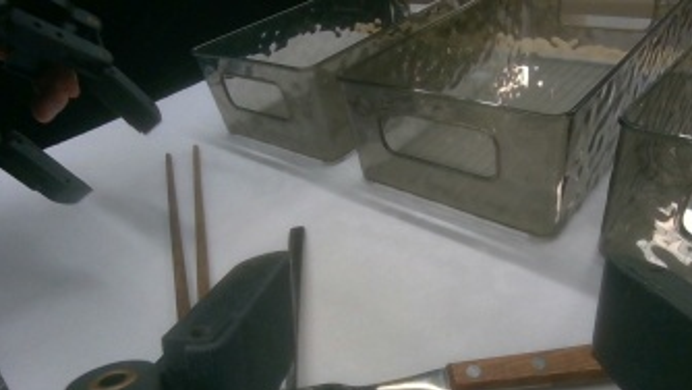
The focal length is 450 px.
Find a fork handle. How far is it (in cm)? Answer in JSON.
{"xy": [560, 368], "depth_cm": 18.3}
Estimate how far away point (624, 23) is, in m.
0.401
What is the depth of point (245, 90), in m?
0.366
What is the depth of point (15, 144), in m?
0.228
